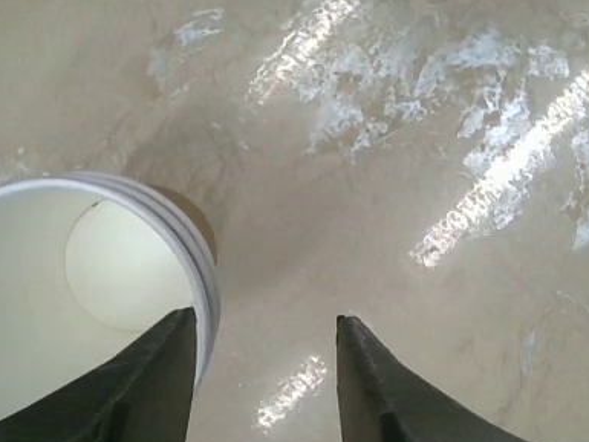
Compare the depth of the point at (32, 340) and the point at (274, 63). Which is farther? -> The point at (274, 63)
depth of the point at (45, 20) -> 0.277 metres
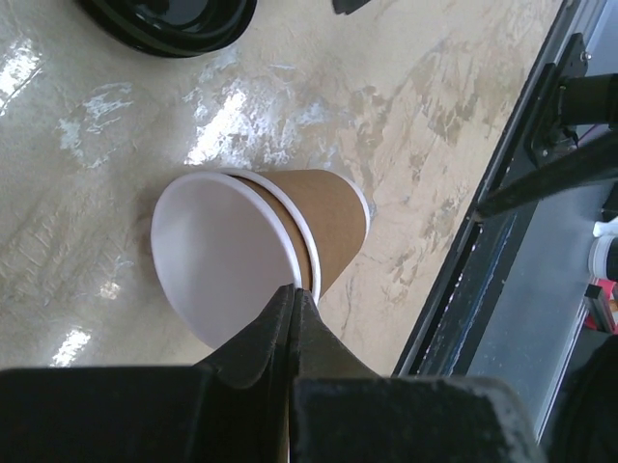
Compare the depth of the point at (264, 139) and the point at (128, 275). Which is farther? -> The point at (264, 139)
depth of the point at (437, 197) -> 0.388 metres
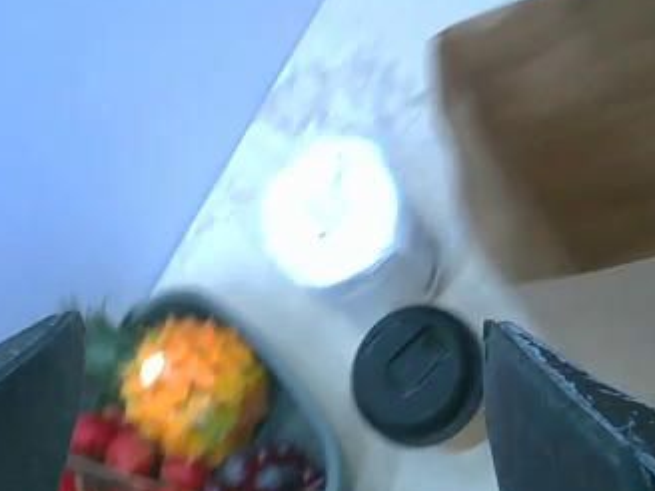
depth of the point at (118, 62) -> 0.648 metres
